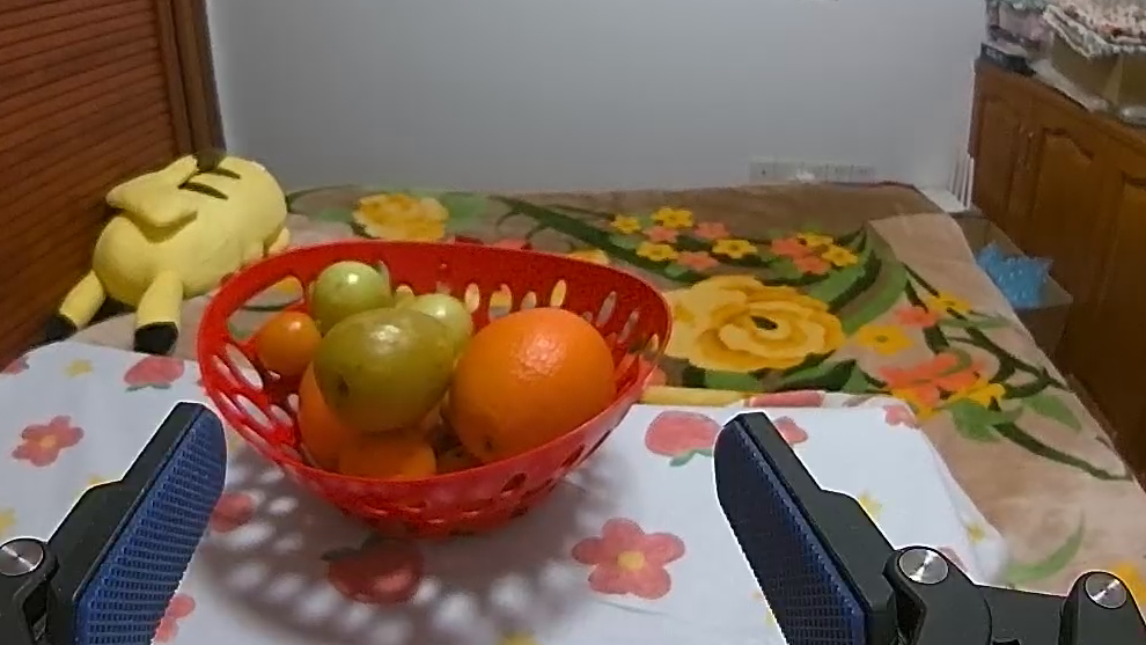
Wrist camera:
(1) Is the yellow plush toy located up or down from the red perforated basket seen at [247, 379], as seen in the picture?
Solution: Up
(2) Reply with right or left: which side of the green-brown pear is the yellow plush toy on in the image?
Solution: Left
(3) In the camera image, is the yellow plush toy up or down from the green-brown pear?
Solution: Up
(4) Which way must the red perforated basket seen at [247, 379] move to be centred horizontally in the photo, right or left?
Solution: Right
(5) Does the green-brown pear come in wider than 1.1 inches? Return a boolean.
Solution: True
(6) The red perforated basket seen at [247, 379] is staying where it is; to get the yellow plush toy there, must it go farther from the camera or closer to it?
Solution: Closer
(7) Thinking about the yellow plush toy, would the green-brown pear need to go farther away from the camera or closer to the camera to end up in the same spot?
Solution: Farther
